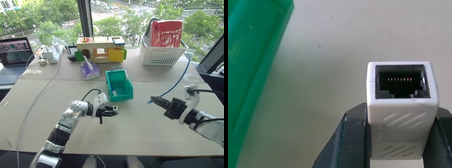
depth check: the point at (305,55) beyond the white coupler @ (400,108)? (Y/N)
Answer:
Y
For this image, determine the depth of the point at (309,111). Report lengths in centimeters.
Answer:
~15 cm
How far does the point at (271,4) sit from the white coupler @ (400,108)? Report lengths in centimeters.
Answer:
~12 cm
Between the point at (319,32) and the point at (438,9), what's the distance? Report lengths in centimeters.
Answer:
~11 cm
camera to the point at (438,9) longer than camera to the point at (375,93)? (Y/N)
Answer:
Y
